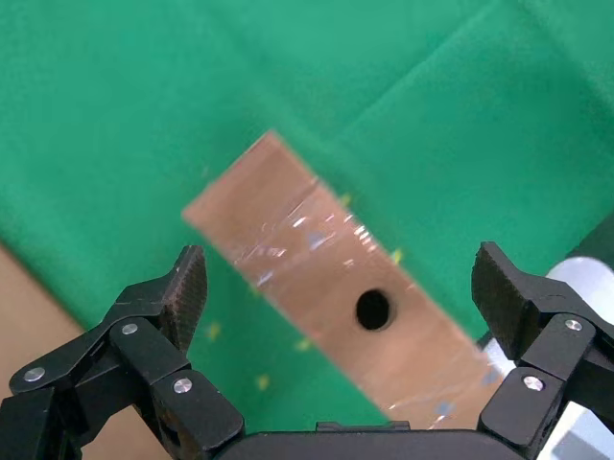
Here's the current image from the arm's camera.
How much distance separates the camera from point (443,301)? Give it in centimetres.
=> 44.6
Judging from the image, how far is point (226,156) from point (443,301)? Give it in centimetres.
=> 27.1
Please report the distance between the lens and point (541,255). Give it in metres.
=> 0.458
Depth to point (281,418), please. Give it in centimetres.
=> 43.4
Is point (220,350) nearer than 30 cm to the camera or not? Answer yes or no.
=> no
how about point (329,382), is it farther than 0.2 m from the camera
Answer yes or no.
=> yes
